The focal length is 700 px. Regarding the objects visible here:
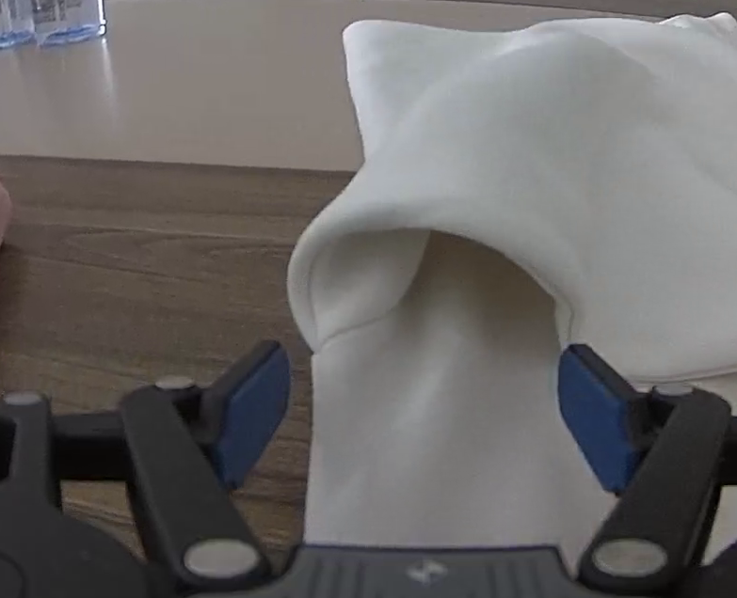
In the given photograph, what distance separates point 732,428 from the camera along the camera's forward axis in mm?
92

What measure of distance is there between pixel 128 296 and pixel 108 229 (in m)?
0.041

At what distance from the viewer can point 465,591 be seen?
0.060 metres

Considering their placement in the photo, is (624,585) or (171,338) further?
(171,338)

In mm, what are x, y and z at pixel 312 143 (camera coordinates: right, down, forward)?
(-24, -65, 289)

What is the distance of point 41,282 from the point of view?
21.3 centimetres

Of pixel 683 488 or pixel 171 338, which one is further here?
pixel 171 338

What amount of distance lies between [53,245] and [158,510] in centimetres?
18.3

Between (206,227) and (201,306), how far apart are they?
0.044m

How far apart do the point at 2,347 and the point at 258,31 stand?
29.4 centimetres

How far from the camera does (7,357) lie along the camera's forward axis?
0.607 ft

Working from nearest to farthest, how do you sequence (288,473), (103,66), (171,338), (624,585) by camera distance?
(624,585) → (288,473) → (171,338) → (103,66)

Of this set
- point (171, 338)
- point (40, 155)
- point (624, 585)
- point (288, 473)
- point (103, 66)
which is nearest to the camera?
point (624, 585)

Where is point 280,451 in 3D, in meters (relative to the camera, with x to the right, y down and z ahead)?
(-0.021, 0.037, 0.164)

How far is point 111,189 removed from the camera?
26.0cm

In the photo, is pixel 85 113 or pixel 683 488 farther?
pixel 85 113

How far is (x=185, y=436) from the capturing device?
0.090 metres

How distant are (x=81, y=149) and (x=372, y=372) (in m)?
0.194

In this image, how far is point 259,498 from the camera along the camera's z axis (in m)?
0.153

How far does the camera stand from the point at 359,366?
0.552 feet

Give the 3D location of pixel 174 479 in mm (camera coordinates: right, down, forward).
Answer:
(-23, 22, 79)

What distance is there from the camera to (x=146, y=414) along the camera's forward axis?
0.310 feet

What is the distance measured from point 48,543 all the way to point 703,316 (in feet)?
0.535
